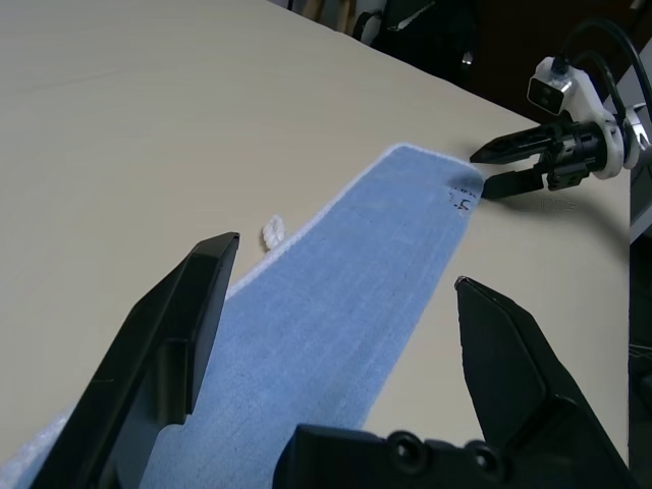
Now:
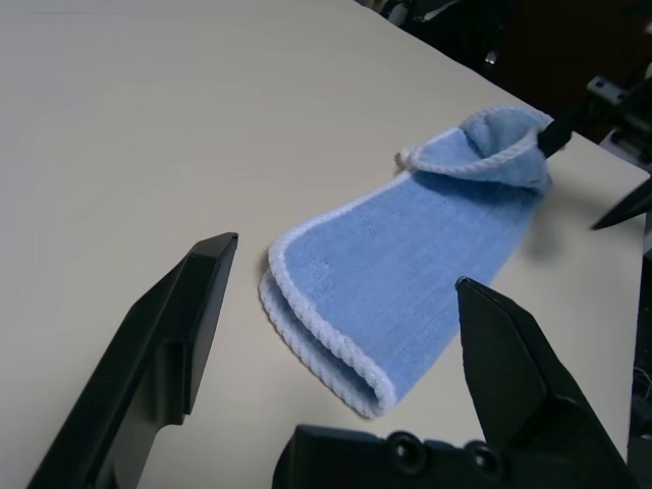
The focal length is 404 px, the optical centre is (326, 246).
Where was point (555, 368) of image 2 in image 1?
on the gripper
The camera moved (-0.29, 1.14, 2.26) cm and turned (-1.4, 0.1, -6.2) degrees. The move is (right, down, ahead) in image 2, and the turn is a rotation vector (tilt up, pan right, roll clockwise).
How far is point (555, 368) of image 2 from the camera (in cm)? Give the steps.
Same point in image 1: it moves with the camera, so can't triangulate
Depth by eye ≈ 8.4 cm
